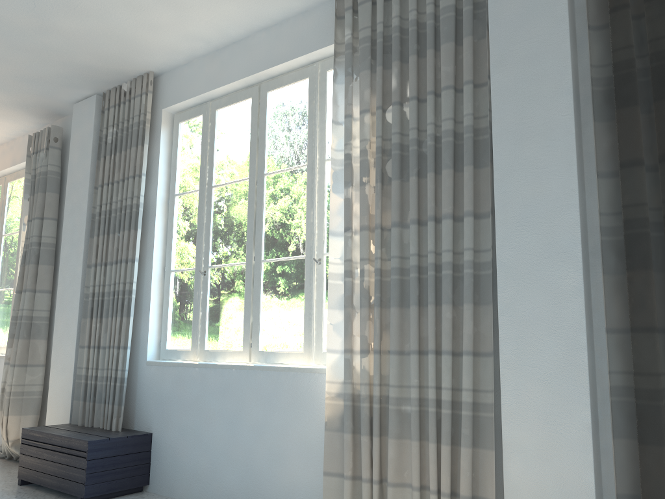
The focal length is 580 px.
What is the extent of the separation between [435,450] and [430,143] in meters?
1.52

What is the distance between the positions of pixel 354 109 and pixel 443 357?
1.54 metres

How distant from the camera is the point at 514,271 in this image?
260 centimetres

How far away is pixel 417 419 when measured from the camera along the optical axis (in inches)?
110

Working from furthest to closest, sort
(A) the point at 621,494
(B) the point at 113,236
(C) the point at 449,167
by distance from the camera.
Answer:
(B) the point at 113,236
(C) the point at 449,167
(A) the point at 621,494

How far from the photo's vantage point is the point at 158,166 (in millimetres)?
4574

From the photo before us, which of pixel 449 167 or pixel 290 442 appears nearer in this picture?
pixel 449 167

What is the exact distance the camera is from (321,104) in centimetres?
375

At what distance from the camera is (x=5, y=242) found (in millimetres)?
6286

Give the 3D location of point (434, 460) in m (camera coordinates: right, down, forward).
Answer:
(0.48, 0.96, 2.70)

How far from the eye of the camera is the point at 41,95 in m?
5.15

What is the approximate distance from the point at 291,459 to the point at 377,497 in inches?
26.9

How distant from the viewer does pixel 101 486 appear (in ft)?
12.6

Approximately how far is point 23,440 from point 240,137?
109 inches

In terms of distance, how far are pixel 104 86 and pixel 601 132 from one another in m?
4.07

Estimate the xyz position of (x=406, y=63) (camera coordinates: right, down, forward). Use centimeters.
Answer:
(42, -108, 322)

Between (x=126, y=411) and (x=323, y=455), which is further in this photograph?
(x=126, y=411)

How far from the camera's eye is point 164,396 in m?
4.15

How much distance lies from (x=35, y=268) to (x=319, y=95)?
125 inches

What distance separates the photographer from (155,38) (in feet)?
13.7

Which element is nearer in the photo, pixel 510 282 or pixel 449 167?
pixel 510 282

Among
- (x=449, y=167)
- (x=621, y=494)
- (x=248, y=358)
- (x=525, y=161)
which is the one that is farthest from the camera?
(x=248, y=358)

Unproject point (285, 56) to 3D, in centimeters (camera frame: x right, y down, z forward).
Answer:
(-32, -134, 386)
